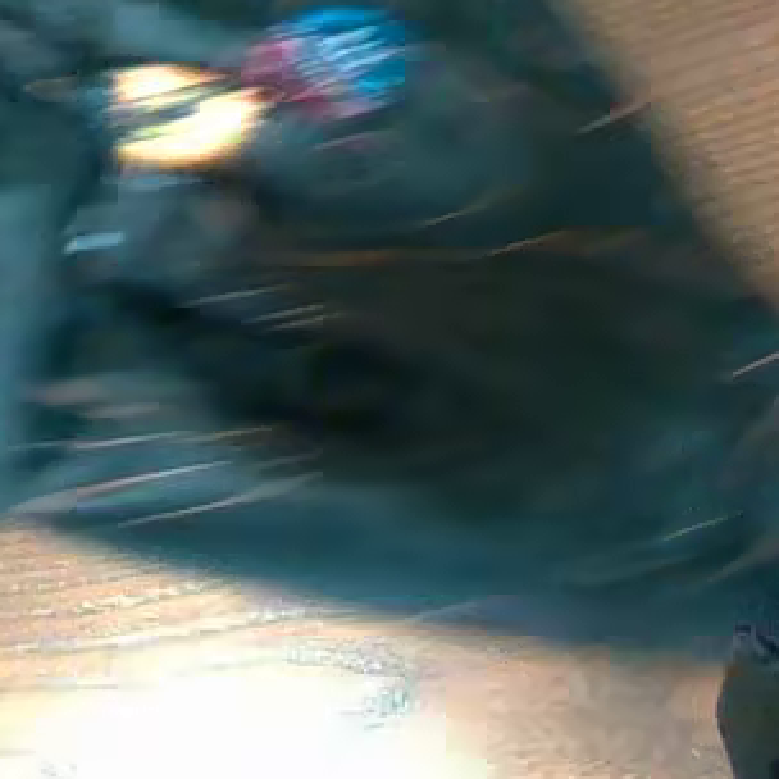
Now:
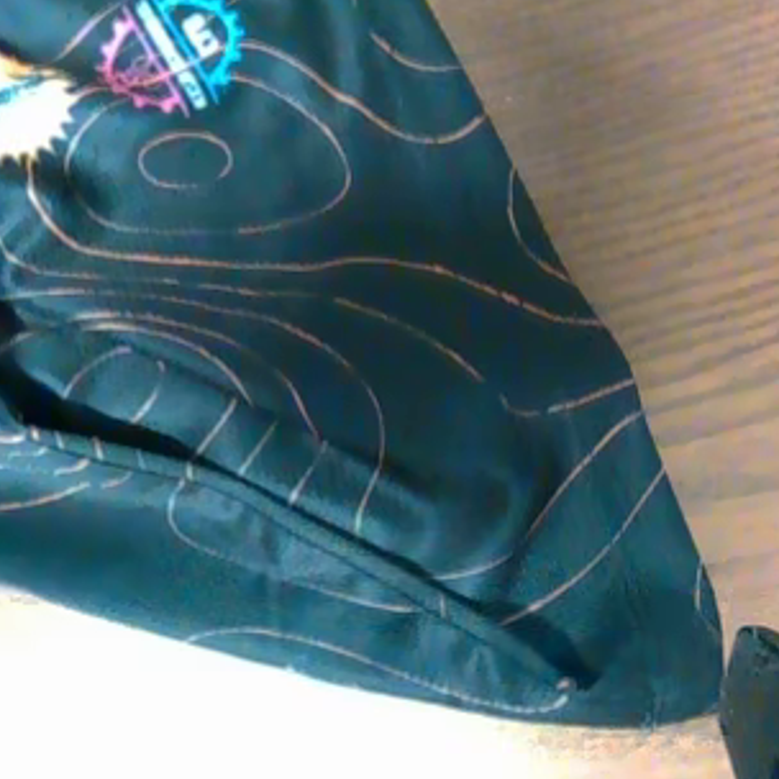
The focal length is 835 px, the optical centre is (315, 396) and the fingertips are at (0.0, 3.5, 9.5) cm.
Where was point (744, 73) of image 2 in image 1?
[741, 141]
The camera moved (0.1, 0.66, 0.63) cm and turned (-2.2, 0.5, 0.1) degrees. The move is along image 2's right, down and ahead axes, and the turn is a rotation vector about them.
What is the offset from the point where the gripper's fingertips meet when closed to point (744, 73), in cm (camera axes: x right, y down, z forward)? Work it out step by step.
Match in image 1: (741, 141)
Lens distortion: small
Corrected for the turn = (741, 141) rotated by (2.2, -0.5, -0.1) degrees = (737, 106)
Disparity in y = 106 - 73 = 33 px
Pixels from centre = 106 - 396 = -290 px
Depth = (focal length × move down - pixels from centre × move ahead) / disparity = (835 × 0.66 - (-290) × 0.63) / 33 = (551.1 - (-182.7)) / 33 = 733.8 / 33 = 22.2 cm
Right of the camera = (x - centre x) × depth / focal length = (744 - 315) × 22.2 / 835 = 11.4 cm
Down from the camera = (y - centre y) × depth / focal length = (73 - 396) × 22.2 / 835 = -8.6 cm
Offset = (right, down, depth) - fingertips = (11.4, -8.6, 22.2) - (0.0, 3.5, 9.5) = (11.4, -12.1, 12.7) cm
Would the fingertips close on that exact spot? no
